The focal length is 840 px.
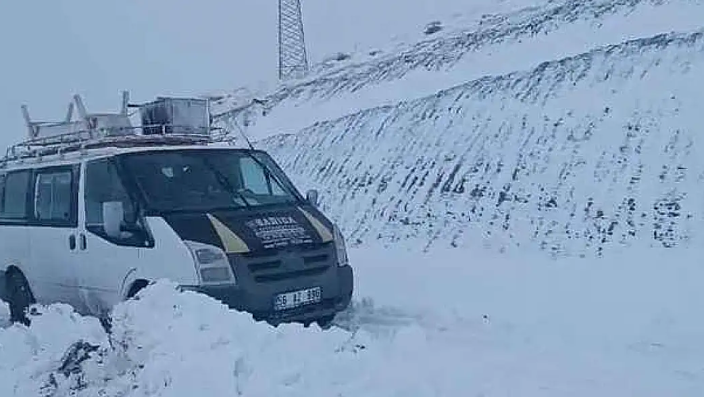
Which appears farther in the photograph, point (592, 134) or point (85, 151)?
point (592, 134)

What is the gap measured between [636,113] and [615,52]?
2.94 metres

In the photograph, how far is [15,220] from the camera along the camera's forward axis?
9.62m

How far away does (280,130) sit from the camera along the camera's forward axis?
24026 millimetres

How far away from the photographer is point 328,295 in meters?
7.83

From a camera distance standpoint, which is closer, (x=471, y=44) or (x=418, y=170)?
(x=418, y=170)

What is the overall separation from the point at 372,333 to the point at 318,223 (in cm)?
120

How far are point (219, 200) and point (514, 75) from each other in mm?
12049

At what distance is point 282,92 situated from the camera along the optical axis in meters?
28.9

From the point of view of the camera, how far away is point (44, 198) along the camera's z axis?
9.04 m

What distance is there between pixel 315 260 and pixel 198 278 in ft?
3.74

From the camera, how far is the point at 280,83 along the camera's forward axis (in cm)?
3177

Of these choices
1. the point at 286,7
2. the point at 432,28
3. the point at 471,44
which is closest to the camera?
the point at 471,44

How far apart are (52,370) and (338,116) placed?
1640 cm

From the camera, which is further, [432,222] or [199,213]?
[432,222]

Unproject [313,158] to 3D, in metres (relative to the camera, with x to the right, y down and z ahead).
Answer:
(-0.92, -0.97, 20.32)

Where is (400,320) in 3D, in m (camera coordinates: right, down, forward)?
(0.51, 1.28, 8.77)

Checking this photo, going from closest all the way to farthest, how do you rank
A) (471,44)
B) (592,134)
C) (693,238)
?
(693,238), (592,134), (471,44)

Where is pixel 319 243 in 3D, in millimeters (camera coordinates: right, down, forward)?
(-305, 415, 7815)

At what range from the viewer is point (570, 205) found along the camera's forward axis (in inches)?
519

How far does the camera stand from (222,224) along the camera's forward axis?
7.43 metres

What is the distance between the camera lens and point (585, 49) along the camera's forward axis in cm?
1830

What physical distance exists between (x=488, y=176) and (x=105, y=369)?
10.3 metres
